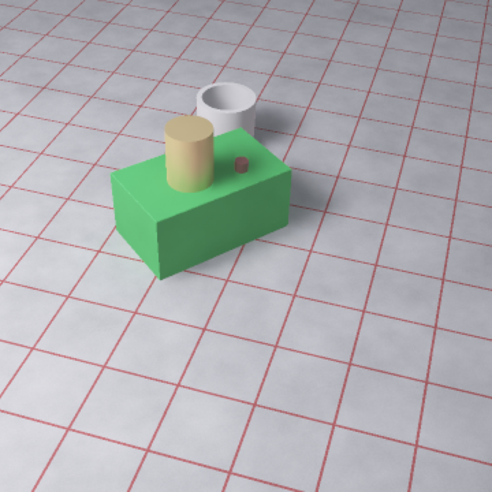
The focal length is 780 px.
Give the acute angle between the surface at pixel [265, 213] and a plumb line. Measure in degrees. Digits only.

0

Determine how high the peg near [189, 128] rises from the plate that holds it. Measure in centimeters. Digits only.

4.3

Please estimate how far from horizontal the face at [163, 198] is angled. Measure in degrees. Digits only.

0

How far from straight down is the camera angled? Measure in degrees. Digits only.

49

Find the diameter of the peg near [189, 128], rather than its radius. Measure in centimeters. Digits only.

3.4

